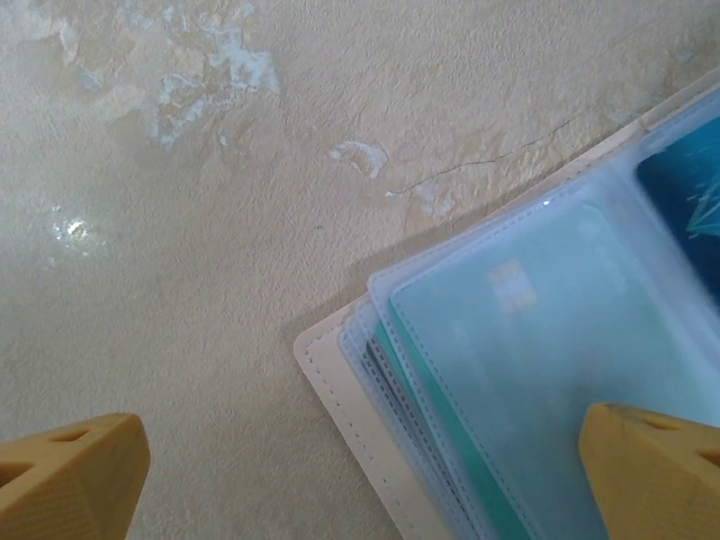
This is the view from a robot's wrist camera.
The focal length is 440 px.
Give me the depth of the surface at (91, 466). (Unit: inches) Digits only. 3.1
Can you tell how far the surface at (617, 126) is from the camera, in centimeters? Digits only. 10.9
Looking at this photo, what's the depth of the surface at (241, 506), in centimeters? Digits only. 11.6
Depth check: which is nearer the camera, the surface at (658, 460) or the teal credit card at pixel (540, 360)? surface at (658, 460)
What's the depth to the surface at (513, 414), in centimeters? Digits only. 9.9
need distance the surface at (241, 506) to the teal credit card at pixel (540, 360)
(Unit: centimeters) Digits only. 8.6
